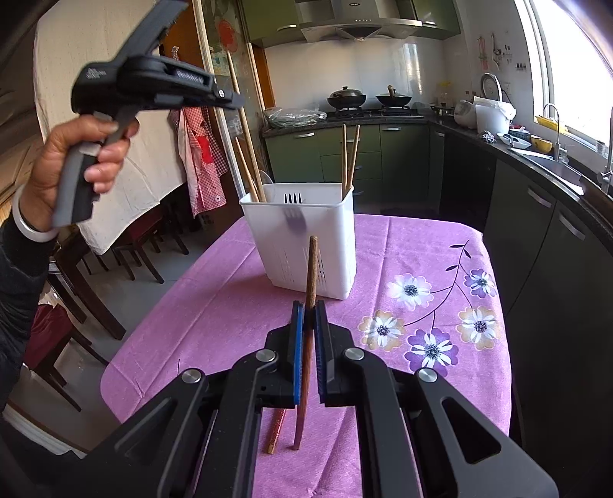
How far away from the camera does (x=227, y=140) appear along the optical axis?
3.753 feet

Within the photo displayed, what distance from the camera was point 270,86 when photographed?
1805 millimetres

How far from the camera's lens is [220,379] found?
71mm

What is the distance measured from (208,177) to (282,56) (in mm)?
1491

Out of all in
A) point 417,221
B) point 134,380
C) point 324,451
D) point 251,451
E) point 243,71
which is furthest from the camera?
point 243,71

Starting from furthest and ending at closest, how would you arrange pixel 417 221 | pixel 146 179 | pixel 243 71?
1. pixel 243 71
2. pixel 146 179
3. pixel 417 221

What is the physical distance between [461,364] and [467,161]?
3.932ft

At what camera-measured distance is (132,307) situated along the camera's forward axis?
1474mm

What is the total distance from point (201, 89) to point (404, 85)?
90.25 inches

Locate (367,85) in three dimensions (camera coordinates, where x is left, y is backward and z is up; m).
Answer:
(-0.578, -1.700, 1.527)

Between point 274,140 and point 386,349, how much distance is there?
1742 millimetres

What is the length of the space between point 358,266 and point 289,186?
0.581 feet

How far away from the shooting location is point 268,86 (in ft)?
5.86

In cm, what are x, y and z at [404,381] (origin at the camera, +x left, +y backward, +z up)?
(-3.5, -6.8, -4.5)

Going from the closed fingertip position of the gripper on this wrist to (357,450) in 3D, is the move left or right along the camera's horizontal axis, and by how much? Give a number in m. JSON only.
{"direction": "right", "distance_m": 0.052}

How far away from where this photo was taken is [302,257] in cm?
31.4

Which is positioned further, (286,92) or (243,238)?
(286,92)

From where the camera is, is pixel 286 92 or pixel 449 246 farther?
pixel 286 92

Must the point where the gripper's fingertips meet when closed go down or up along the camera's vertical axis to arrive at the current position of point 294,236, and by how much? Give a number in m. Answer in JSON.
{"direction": "up", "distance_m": 0.056}

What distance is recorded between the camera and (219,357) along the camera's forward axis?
0.29m

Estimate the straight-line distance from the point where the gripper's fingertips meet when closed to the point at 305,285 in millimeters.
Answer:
224

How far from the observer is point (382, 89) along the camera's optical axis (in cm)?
170.3

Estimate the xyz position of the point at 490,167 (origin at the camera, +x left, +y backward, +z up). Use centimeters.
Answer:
(-83.4, -76.2, 38.0)

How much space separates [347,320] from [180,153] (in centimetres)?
129.9

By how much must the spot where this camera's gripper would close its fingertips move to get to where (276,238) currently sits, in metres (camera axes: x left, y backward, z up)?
(0.038, -0.182, 0.056)

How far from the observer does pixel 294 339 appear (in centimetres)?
8.8
